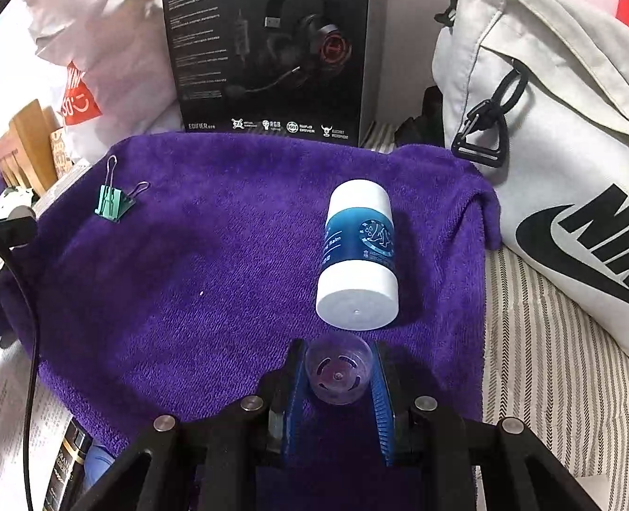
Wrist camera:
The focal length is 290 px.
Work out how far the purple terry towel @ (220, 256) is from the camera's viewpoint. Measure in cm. About 16.8 centimeters.
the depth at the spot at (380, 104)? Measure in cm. Roughly 29.6 centimeters.
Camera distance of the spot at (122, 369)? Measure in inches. Around 4.7 inches.
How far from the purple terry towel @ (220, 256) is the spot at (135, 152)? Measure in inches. Around 7.1 inches.
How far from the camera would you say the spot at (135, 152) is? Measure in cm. 24.0 centimeters from the camera.
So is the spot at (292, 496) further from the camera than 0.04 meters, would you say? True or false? true
